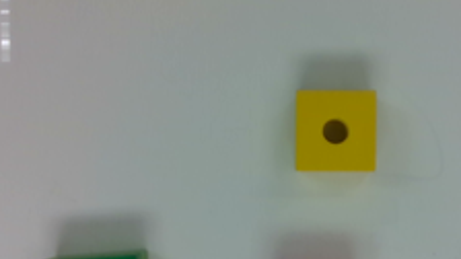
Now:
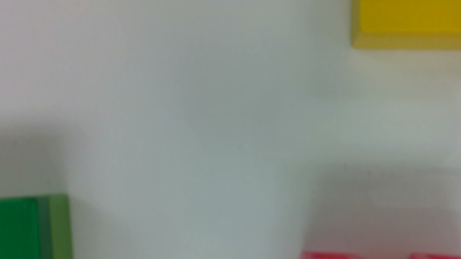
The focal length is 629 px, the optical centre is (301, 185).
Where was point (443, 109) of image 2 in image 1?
[345, 202]
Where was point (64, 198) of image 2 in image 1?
[145, 252]
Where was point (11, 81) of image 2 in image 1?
[116, 191]
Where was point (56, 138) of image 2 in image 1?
[140, 220]
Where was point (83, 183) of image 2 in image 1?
[154, 244]
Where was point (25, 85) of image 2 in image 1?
[124, 193]
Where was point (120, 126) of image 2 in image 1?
[173, 213]
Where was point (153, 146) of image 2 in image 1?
[191, 224]
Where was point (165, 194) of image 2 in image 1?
[197, 249]
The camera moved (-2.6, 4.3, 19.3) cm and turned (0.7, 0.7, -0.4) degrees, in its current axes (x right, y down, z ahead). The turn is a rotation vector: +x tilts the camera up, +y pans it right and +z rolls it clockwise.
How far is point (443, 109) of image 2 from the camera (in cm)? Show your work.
Match in image 1: (345, 202)
Lens distortion: small
Corrected for the turn = (345, 202) rotated by (-0.7, -0.7, 0.4) degrees = (337, 210)
Disparity in x = 337 − 443 = -106 px
Pixels from centre = 337 − 301 = 36 px
Depth = (focal length × move right − pixels from centre × move ahead) / disparity = (629 × (-2.6) − 36 × 19.3) / (-106) = (-1635.4 − 694.8) / (-106) = -2330.2 / (-106) = 22.0 cm
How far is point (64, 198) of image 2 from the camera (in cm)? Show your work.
Match in image 1: (145, 252)
Lens distortion: small
Corrected for the turn = (145, 252) rotated by (-0.7, -0.7, 0.4) degrees = (136, 259)
Disparity in x = 136 − 64 = 72 px
Pixels from centre = 136 − 301 = -165 px
Depth = (focal length × move right − pixels from centre × move ahead) / disparity = (629 × (-2.6) − (-165) × 19.3) / 72 = (-1635.4 − (-3184.5)) / 72 = 1549.1 / 72 = 21.5 cm
